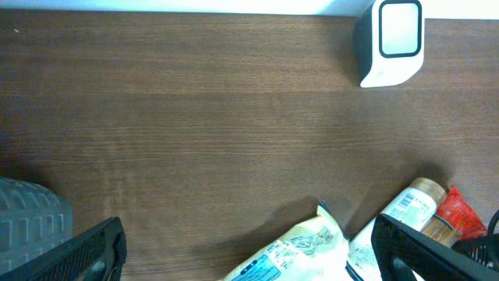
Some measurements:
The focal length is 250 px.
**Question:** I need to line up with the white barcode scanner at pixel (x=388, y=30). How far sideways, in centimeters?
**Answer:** right by 21.4 cm

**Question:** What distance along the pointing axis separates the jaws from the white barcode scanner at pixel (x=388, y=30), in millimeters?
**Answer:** 357 mm

